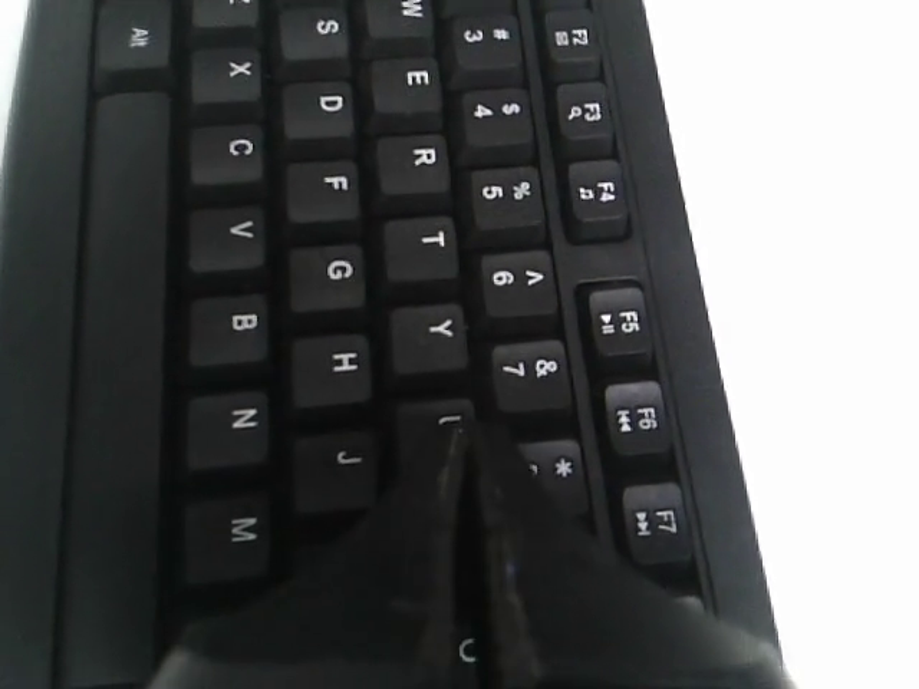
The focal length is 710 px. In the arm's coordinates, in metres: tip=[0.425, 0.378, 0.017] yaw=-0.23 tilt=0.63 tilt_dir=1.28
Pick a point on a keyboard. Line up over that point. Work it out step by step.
Keyboard: pixel (332, 274)
Where the gripper would land: (462, 513)
Gap right in the picture ≈ -0.027 m
Gap up in the picture ≈ 0.045 m
Picture right, in the arm's axes = (cos(yaw), sin(yaw)) = (cos(-0.23), sin(-0.23)) = (0.974, -0.228)
Picture up, in the arm's axes = (-sin(yaw), cos(yaw)) = (0.228, 0.974)
Move = gap right × picture right + gap up × picture up = -0.027 × (0.974, -0.228) + 0.045 × (0.228, 0.974) = (-0.016, 0.050) m
Goal = tip + move = (0.425, 0.378) + (-0.016, 0.050) = (0.409, 0.428) m
Distance to move = √((-0.016)² + 0.050²) = 0.052 m
Already lined up (within 0.02 m)? 0.052 ≥ 0.02, so no
